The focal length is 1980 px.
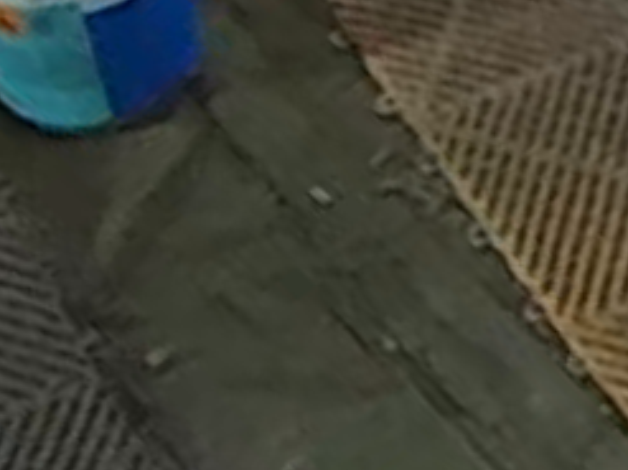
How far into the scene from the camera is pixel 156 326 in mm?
1361

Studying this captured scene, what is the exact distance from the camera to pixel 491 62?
1.51 m

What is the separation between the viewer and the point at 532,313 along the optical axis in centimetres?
138.3

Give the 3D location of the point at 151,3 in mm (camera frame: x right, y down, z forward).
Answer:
(-115, -164, 1400)

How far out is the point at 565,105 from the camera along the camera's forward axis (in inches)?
59.06

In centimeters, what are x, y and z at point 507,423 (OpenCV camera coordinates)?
(12.9, 12.6, 132.8)

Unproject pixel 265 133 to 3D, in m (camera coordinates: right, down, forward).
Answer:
(-0.035, -0.074, 1.443)

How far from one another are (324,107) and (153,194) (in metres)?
0.15

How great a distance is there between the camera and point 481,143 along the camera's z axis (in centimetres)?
147.4

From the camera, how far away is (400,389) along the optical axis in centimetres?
134.1

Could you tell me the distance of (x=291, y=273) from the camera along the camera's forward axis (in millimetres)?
1391

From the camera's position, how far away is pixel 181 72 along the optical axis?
142.8 centimetres

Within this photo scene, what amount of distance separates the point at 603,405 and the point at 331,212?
0.24 metres

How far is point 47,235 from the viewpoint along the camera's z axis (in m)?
1.40

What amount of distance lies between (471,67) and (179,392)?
36.1 cm

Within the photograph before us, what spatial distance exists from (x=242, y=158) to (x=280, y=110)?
5.2cm
